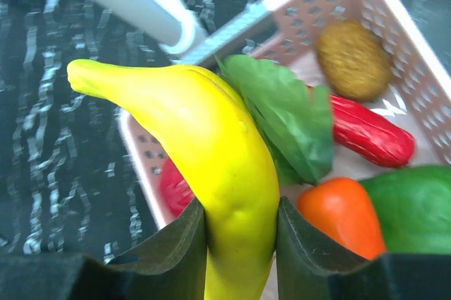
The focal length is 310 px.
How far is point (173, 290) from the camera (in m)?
0.07
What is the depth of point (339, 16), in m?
0.23
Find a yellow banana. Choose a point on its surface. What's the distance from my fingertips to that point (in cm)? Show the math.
Where the fingertips would meet: at (243, 201), depth ≈ 14.9 cm
Yellow banana: at (181, 102), depth ≈ 10.5 cm
Ahead = object depth - fingertip depth = 10.5 - 14.9 = -4.4 cm
Right of the fingertips ≈ -2.1 cm
Down from the fingertips ≈ -4.0 cm
Straight-line distance = √(ahead² + right² + down²) = √((-4.4)² + (-2.1)² + (-4.0)²) = 6.3 cm
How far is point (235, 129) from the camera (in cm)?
10.8
